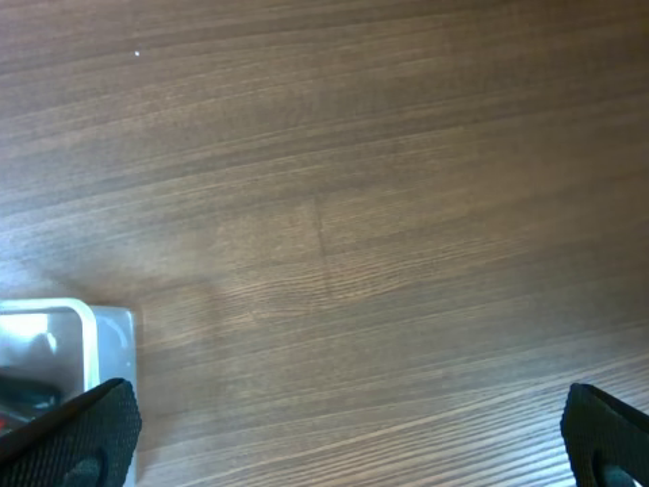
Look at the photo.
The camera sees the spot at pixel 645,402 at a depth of 394 mm.
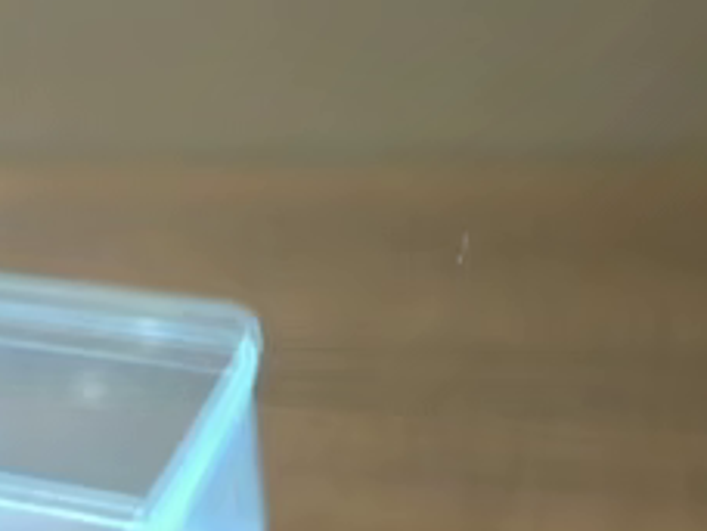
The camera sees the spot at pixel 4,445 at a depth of 407 mm.
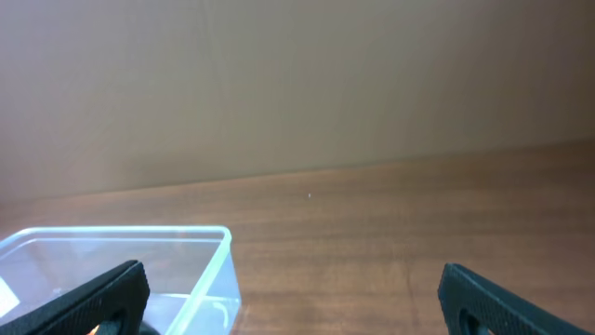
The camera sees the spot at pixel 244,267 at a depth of 410 mm.
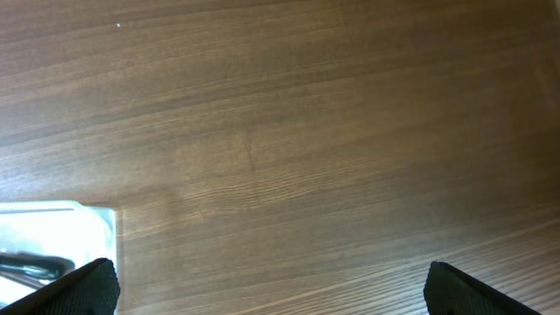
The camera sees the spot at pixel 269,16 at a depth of 440 mm.
